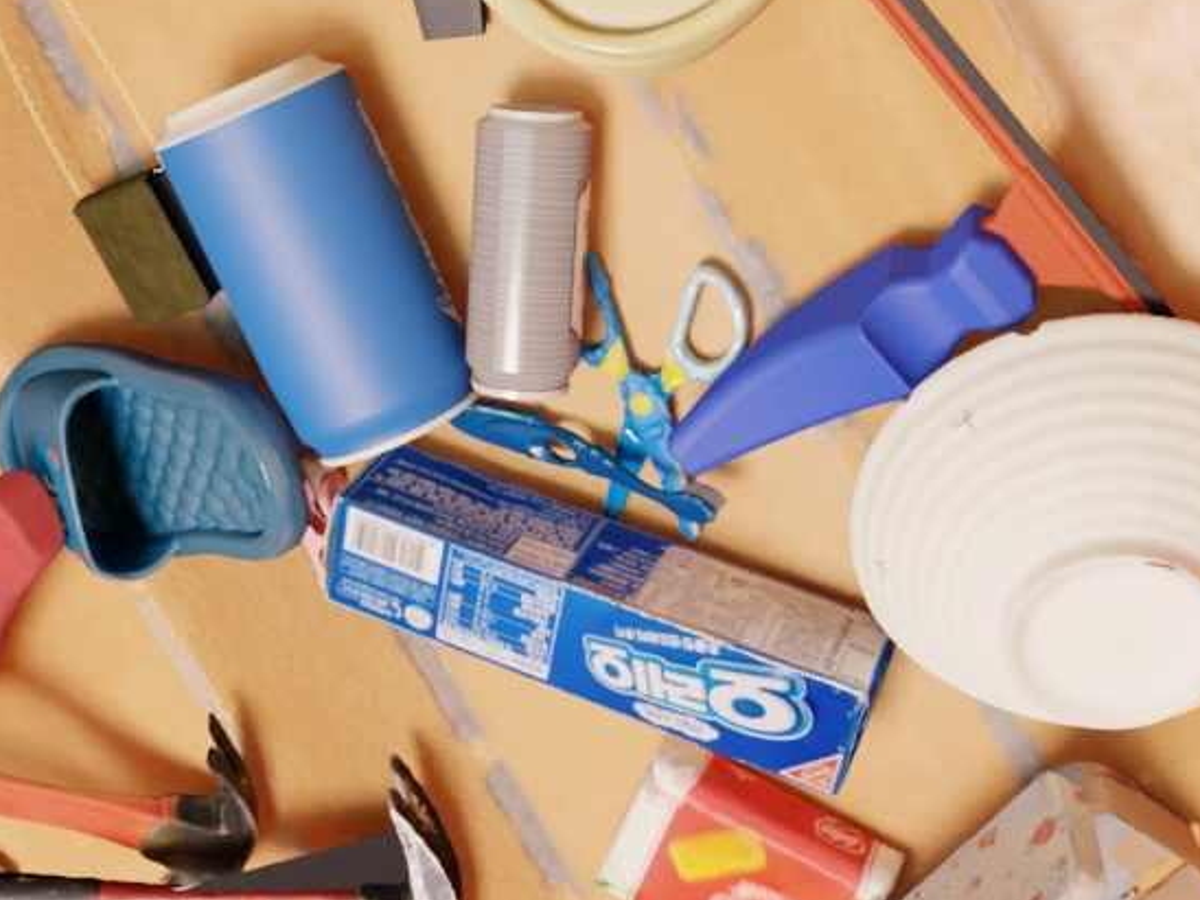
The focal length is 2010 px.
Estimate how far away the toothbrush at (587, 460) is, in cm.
80.1
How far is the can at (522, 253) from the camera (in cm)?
75.7
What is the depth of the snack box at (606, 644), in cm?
80.4
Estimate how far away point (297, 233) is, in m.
0.741
